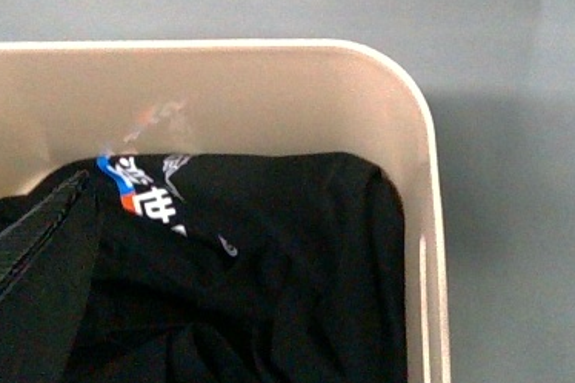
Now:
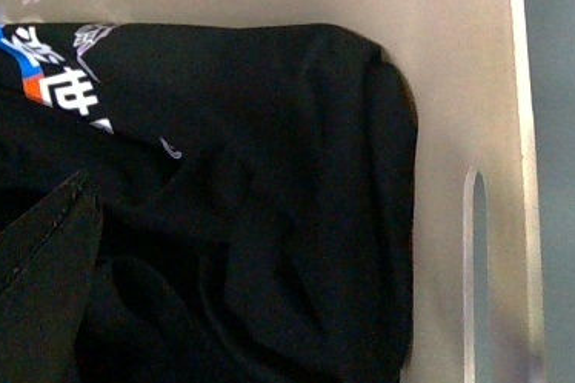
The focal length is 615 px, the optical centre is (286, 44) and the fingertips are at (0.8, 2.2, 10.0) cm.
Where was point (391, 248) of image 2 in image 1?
[389, 310]
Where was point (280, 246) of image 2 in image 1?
[312, 315]
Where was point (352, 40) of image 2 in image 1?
[360, 163]
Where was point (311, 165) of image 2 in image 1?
[332, 254]
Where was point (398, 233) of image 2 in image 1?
[394, 299]
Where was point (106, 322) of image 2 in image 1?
[187, 372]
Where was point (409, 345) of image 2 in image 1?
[405, 380]
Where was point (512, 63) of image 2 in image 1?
[432, 174]
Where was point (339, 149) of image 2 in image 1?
[351, 240]
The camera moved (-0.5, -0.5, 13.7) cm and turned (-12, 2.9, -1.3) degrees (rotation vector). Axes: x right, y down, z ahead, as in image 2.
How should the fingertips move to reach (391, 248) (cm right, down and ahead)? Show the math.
In image 1: (389, 310)
Lens distortion: small
With the camera's turn undone = (389, 310) rotated by (12, -2.9, 1.3) degrees = (347, 168)
Disparity in y = 168 - 248 = -80 px
Pixels from centre = 168 - 44 = 124 px
Depth = (focal length * move down - pixels from centre * move ahead) / disparity = (615 * (-0.5) - 124 * 13.7) / (-80) = (-307.5 - 1698.8) / (-80) = -2006.3 / (-80) = 25.1 cm
Right of the camera = (x - centre x) * depth / focal length = (391 - 286) * 25.1 / 615 = 4.3 cm
Down from the camera = (y - centre y) * depth / focal length = (248 - 44) * 25.1 / 615 = 8.3 cm
Offset = (right, down, depth) - fingertips = (4.3, 8.3, 25.1) - (0.8, 2.2, 10.0) = (3.5, 6.1, 15.1) cm
Between the fingers? no
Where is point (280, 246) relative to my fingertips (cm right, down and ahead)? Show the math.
In image 1: (312, 315)
Lens distortion: small
With the camera's turn undone = (312, 315) rotated by (12, -2.9, 1.3) degrees = (276, 172)
Disparity in y = 172 - 246 = -74 px
Pixels from centre = 172 - 44 = 128 px
Depth = (focal length * move down - pixels from centre * move ahead) / disparity = (615 * (-0.5) - 128 * 13.7) / (-74) = (-307.5 - 1753.6) / (-74) = -2061.1 / (-74) = 27.9 cm
Right of the camera = (x - centre x) * depth / focal length = (280 - 286) * 27.9 / 615 = -0.3 cm
Down from the camera = (y - centre y) * depth / focal length = (246 - 44) * 27.9 / 615 = 9.2 cm
Offset = (right, down, depth) - fingertips = (-0.3, 9.2, 27.9) - (0.8, 2.2, 10.0) = (-1.1, 7.0, 17.9) cm
Between the fingers? no
